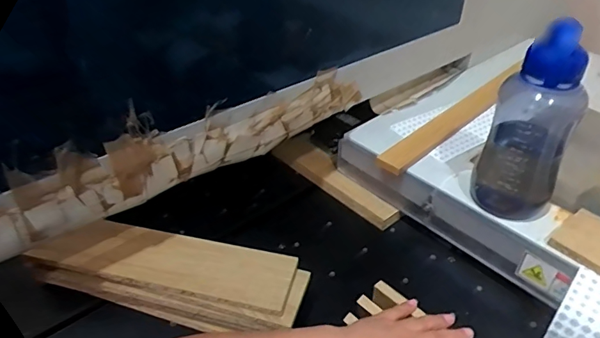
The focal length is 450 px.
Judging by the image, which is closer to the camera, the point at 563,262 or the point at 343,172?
the point at 563,262

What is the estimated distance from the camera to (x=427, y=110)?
2.816ft

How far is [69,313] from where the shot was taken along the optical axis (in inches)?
24.07

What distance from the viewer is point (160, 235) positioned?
0.632m

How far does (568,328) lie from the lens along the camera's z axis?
53.4 cm

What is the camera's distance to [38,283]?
620 millimetres

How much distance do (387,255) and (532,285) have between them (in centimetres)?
20.9

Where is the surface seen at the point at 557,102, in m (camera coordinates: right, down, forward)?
(0.316, -0.081, 0.551)

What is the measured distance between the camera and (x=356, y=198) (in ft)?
2.662

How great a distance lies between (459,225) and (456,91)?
0.351m

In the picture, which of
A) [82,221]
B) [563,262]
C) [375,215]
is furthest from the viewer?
[375,215]

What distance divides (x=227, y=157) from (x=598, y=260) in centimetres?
49.9

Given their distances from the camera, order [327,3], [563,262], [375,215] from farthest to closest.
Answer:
[327,3] → [375,215] → [563,262]

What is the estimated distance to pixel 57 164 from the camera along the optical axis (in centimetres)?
47.4

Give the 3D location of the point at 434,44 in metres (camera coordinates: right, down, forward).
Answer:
(0.259, -0.241, 0.868)

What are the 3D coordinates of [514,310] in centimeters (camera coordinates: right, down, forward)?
(30.8, 20.4, 64.4)

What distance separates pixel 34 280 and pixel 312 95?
1.560 feet

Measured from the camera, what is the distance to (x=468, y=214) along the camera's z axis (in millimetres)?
670

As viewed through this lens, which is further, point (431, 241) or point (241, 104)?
point (431, 241)

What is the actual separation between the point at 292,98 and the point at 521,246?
1.263 feet

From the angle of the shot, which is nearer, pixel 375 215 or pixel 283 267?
pixel 283 267

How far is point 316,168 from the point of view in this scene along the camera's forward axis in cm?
85.9

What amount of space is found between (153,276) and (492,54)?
893mm
